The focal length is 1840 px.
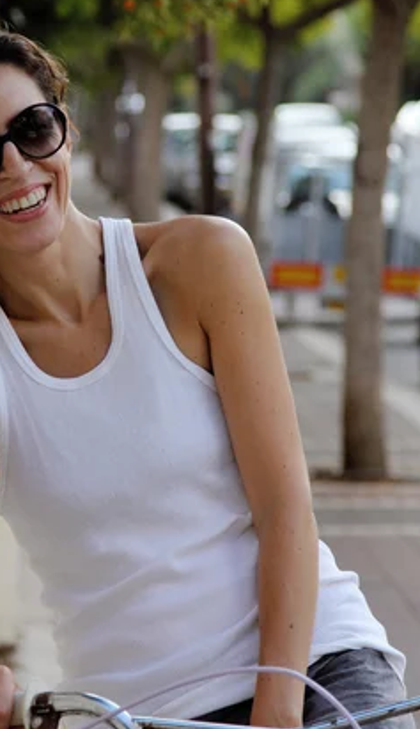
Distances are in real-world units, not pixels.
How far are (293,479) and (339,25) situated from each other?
77.0 metres

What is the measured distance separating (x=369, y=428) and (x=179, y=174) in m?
34.7

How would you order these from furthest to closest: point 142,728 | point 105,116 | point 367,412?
point 105,116, point 367,412, point 142,728

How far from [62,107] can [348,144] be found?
2706 cm

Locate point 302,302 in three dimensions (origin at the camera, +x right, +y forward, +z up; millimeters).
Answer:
(1233, 24652, 830)

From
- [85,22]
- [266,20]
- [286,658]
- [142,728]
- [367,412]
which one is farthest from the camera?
[85,22]

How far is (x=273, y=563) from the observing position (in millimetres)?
2297

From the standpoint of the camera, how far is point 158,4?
26.2ft

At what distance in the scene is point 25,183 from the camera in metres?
2.34

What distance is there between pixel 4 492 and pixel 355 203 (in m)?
9.05

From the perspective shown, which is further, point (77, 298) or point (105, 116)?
point (105, 116)

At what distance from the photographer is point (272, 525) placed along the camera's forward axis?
231cm

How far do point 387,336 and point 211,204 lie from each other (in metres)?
4.54

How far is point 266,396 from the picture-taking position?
92.1 inches

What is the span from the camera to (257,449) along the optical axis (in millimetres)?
2324

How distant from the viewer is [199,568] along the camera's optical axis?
2.30m

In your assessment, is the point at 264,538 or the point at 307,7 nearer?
the point at 264,538

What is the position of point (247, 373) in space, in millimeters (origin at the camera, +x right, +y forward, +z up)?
(47, 2329, -11)

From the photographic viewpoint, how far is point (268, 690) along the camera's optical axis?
2.21m

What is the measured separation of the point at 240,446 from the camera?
91.9 inches

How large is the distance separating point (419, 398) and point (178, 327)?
13.9 metres

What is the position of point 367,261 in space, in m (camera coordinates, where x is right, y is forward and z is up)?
(0.97, 11.32, 0.63)

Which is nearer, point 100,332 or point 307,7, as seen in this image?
point 100,332
